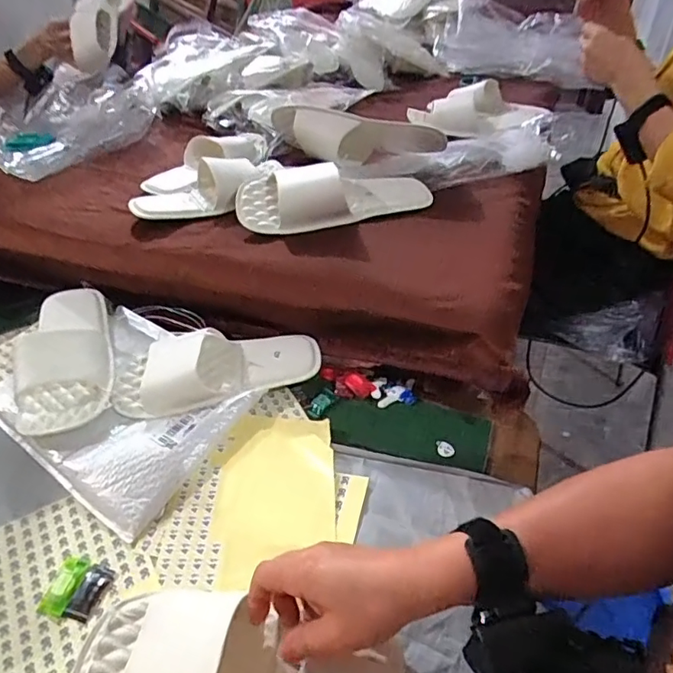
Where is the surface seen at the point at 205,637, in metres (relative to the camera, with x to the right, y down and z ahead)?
(-0.095, 0.218, 0.380)

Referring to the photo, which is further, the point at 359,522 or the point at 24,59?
the point at 24,59

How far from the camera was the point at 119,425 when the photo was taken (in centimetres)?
57.0

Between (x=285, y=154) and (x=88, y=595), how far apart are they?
722mm

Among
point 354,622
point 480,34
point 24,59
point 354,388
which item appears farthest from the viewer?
point 480,34

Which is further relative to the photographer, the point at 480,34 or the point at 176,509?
the point at 480,34

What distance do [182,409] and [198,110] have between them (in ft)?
2.364

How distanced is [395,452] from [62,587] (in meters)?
0.325

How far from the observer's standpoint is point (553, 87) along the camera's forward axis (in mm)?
1202

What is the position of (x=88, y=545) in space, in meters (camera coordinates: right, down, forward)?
(-0.227, 0.191, 0.476)

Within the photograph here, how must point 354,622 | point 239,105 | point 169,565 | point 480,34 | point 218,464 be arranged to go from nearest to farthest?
point 354,622, point 169,565, point 218,464, point 239,105, point 480,34

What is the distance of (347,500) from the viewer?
506 millimetres

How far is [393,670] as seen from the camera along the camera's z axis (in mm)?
389

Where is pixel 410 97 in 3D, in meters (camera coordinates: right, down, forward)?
(0.161, -0.522, 1.168)

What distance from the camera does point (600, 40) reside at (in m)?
0.797

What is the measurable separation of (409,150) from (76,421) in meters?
0.609

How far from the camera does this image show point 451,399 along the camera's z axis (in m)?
0.627

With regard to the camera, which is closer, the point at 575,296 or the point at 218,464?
the point at 218,464

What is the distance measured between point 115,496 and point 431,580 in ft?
1.021

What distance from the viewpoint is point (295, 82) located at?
1.061 meters

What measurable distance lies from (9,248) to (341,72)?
0.760 m

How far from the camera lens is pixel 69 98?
1076 millimetres

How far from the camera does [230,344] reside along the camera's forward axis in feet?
2.090
